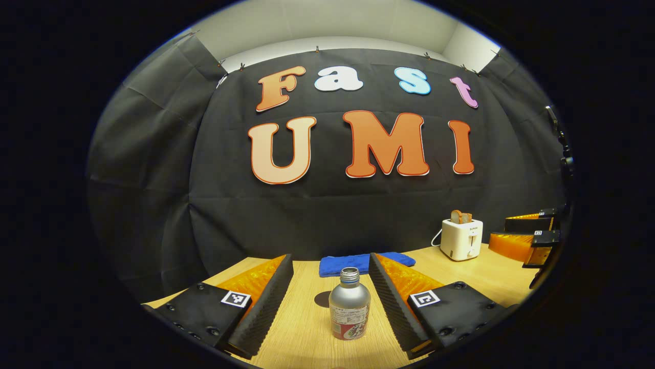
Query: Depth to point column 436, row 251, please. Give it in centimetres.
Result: That's 51.6 cm.
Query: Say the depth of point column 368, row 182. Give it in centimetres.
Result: Depth: 57.6 cm.
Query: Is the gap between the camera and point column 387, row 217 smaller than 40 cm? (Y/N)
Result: N
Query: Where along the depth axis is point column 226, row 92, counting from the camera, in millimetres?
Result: It's 559 mm away.
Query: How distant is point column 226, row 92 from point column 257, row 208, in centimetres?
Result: The distance is about 66.5 cm.
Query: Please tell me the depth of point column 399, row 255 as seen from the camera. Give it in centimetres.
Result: Close to 50.9 cm.
